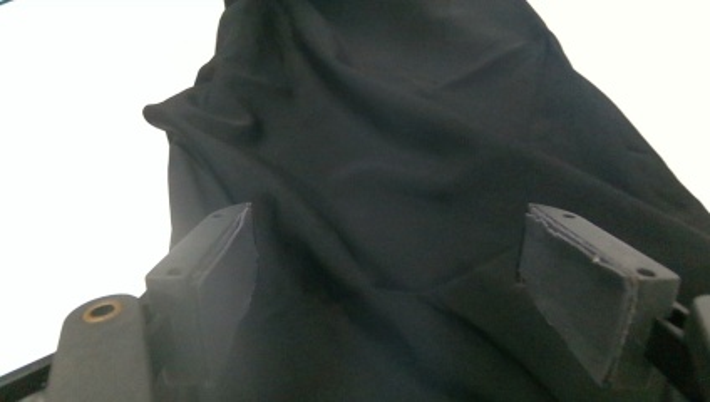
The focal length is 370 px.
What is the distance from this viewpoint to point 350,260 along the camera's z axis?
0.148m

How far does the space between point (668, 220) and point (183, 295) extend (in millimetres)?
171

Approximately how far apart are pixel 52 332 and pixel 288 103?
0.480ft

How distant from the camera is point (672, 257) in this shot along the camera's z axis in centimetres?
13.2

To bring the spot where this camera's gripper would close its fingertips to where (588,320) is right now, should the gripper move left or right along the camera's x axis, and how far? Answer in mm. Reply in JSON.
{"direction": "right", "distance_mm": 37}

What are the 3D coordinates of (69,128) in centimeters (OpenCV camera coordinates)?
(-16.6, -4.2, 21.0)

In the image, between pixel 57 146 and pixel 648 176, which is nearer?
pixel 648 176

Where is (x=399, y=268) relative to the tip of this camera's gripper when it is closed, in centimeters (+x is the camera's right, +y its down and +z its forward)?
(0.9, 2.1, 3.3)

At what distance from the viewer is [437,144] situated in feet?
0.564

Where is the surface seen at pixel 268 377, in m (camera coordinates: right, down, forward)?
(-0.028, 0.057, 0.117)

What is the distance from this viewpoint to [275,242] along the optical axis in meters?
0.159

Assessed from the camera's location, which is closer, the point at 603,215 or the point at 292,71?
the point at 603,215

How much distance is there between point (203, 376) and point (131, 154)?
0.554 ft

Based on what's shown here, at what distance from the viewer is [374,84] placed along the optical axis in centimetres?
19.2

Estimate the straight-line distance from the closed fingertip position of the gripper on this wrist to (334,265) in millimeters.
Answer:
41

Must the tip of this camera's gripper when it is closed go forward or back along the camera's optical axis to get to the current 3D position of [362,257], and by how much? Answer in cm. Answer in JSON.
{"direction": "forward", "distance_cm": 3.5}

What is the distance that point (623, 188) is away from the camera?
156 millimetres

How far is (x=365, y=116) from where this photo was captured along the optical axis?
0.187 m

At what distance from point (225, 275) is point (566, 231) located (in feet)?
0.243

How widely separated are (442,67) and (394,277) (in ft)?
0.407

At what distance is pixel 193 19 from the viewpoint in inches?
10.37

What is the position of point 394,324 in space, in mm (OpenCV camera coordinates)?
(14, 43, 127)

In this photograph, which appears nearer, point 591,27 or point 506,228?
point 506,228

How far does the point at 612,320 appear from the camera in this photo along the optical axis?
0.065 meters

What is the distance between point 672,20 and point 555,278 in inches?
8.66
